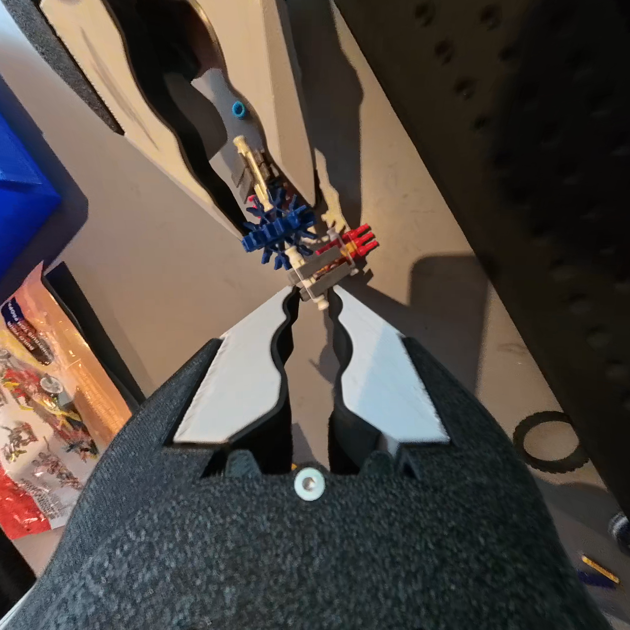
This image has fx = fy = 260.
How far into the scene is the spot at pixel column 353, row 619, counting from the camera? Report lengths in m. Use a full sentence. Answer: Seen from the camera, the spot at pixel column 353, row 619 lies at a depth of 0.037 m.
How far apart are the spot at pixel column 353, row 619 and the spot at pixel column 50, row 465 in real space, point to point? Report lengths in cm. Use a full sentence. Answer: In the real scene, the spot at pixel column 353, row 619 and the spot at pixel column 50, row 465 are separated by 43.7 cm, point to point.
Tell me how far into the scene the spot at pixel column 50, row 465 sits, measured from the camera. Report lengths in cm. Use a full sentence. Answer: The z-distance from the camera to the spot at pixel column 50, row 465 is 30.9 cm.
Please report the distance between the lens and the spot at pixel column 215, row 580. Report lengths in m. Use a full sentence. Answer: The spot at pixel column 215, row 580 is at a depth of 0.040 m.
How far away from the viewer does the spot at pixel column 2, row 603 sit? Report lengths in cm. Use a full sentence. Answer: From where the picture was taken, the spot at pixel column 2, row 603 is about 82.3 cm away.
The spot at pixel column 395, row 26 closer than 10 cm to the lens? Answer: No
